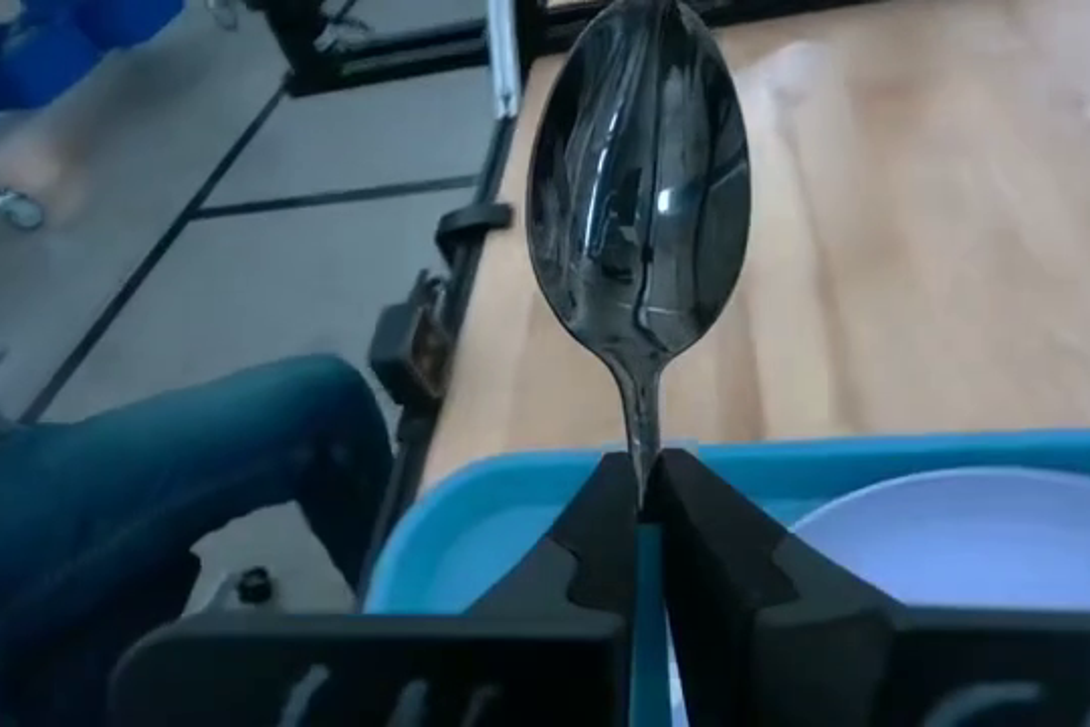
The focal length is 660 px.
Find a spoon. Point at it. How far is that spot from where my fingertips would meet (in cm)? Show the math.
Where the fingertips would meet: pixel (636, 478), depth ~ 10.9 cm
Spoon: pixel (638, 174), depth ~ 10.3 cm
Forward = object depth - fingertip depth = 10.3 - 10.9 = -0.6 cm
Right of the fingertips ~ 0.0 cm
Down from the fingertips ~ -4.9 cm
Distance = sqrt(forward**2 + right**2 + down**2) = sqrt((-0.6)**2 + 0.0**2 + (-4.9)**2) = 4.9 cm
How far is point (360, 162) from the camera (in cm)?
243.1
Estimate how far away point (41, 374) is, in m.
2.03
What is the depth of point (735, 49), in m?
0.59
